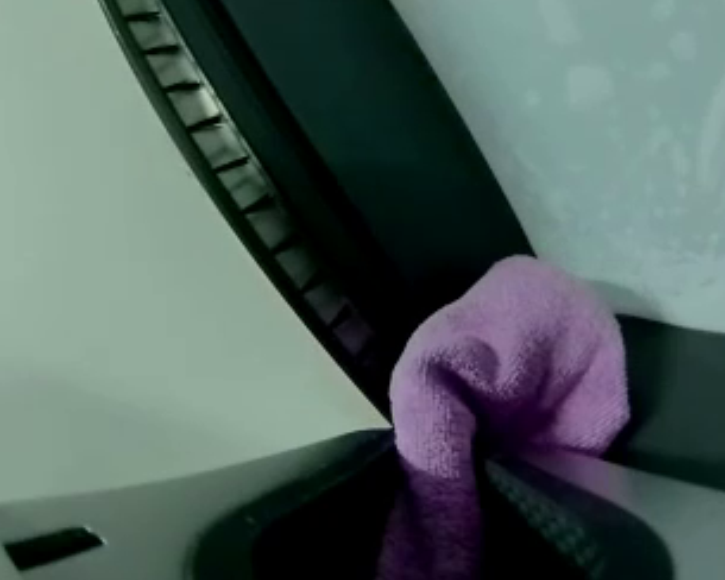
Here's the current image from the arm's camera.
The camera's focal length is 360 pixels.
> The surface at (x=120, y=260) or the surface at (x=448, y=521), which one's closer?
surface at (x=448, y=521)
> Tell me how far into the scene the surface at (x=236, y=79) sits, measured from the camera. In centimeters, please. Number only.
12.2
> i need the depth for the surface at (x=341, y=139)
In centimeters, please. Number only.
13.0
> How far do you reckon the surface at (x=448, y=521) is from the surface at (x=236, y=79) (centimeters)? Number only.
16.4
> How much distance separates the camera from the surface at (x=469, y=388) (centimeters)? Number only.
9.8
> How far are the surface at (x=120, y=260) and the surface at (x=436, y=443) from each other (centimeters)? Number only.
20.6
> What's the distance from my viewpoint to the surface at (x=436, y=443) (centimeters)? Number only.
9.7
